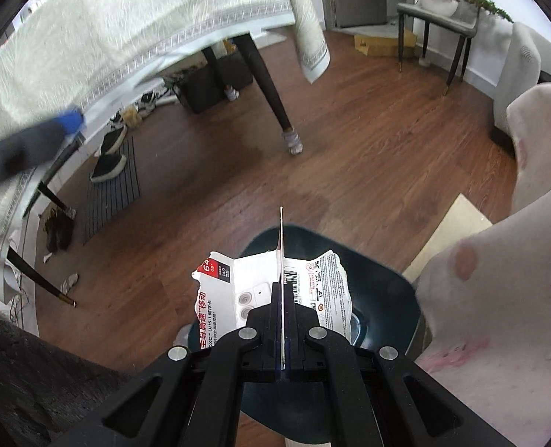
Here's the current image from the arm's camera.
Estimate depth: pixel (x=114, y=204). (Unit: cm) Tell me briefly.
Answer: From where the picture was taken, pixel (x=114, y=204) is about 82.2 centimetres away.
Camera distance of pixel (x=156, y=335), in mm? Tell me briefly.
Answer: Looking through the camera, pixel (x=156, y=335) is about 532 millimetres away.
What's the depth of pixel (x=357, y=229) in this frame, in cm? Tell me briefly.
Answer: From where the picture was taken, pixel (x=357, y=229) is about 56.3 centimetres away.
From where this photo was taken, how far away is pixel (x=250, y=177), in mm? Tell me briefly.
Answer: The depth of pixel (x=250, y=177) is 711 millimetres.
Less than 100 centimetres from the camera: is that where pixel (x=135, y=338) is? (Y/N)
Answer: Y
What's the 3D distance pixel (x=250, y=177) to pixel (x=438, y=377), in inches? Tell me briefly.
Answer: Straight-line distance, pixel (x=250, y=177) to pixel (x=438, y=377): 27.2 inches.
